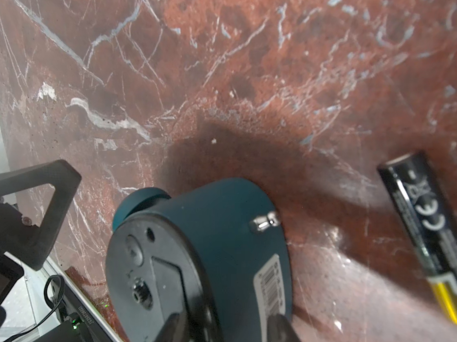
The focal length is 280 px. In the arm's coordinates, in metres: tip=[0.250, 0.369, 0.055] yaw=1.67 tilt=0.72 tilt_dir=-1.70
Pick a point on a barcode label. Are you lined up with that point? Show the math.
Barcode label: pixel (268, 279)
Where the gripper would land if lowered straight down: (227, 324)
Error right in the picture ≈ 0.001 m
Error up in the picture ≈ 0.003 m
Picture right, in the arm's axes = (cos(yaw), sin(yaw)) = (cos(1.67), sin(1.67)) = (-0.099, 0.995)
Picture up, in the arm's axes = (-sin(yaw), cos(yaw)) = (-0.995, -0.099)
Move = error right × picture right + error up × picture up = 0.001 × (-0.099, 0.995) + 0.003 × (-0.995, -0.099) = (-0.003, 0.001) m
Goal = tip + move = (0.250, 0.369) + (-0.003, 0.001) = (0.247, 0.370) m
Length of the move = √((-0.003)² + 0.001²) = 0.003 m
Lined up (within 0.02 m)? 0.003 < 0.02, so yes
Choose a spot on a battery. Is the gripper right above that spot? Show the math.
Battery: pixel (448, 260)
Where the gripper would land if lowered straight down: (227, 324)
Error right in the picture ≈ 0.053 m
Error up in the picture ≈ 0.030 m
Picture right, in the arm's axes = (cos(yaw), sin(yaw)) = (cos(1.67), sin(1.67)) = (-0.099, 0.995)
Picture up, in the arm's axes = (-sin(yaw), cos(yaw)) = (-0.995, -0.099)
Move = error right × picture right + error up × picture up = 0.053 × (-0.099, 0.995) + 0.030 × (-0.995, -0.099) = (-0.035, 0.050) m
Goal = tip + move = (0.250, 0.369) + (-0.035, 0.050) = (0.215, 0.419) m
Length of the move = √((-0.035)² + 0.050²) = 0.061 m
Lined up (within 0.02 m)? 0.061 ≥ 0.02, so no
